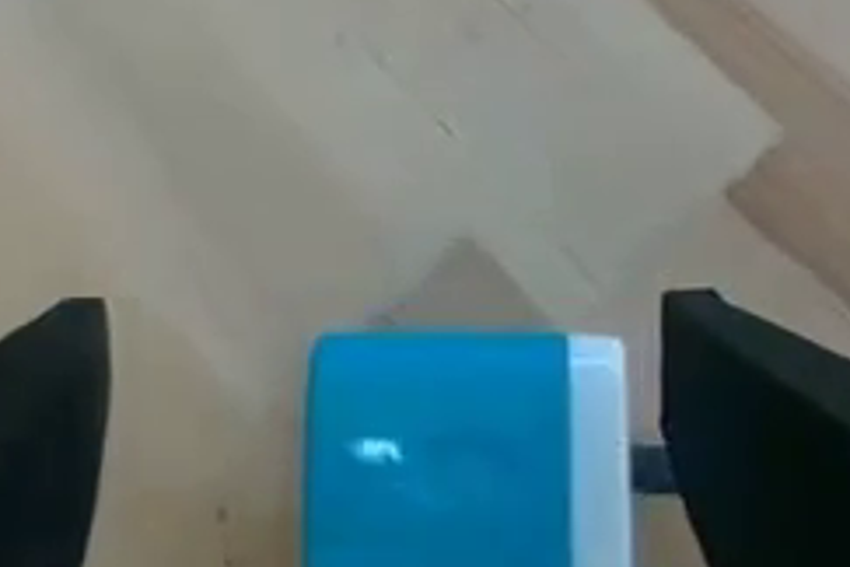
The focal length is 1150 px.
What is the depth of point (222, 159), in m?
0.185
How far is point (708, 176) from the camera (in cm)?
16.8
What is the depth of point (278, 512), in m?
0.171
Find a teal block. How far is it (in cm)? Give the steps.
Position in the image: (466, 467)
Edges: (302, 469), (631, 469)
Size in the image = 631 - 302 = 329 px
Physical size ≈ 4.0 cm
Depth = focal length × physical size / size in the image = 1150 × 4.0 / 329 = 14.0 cm
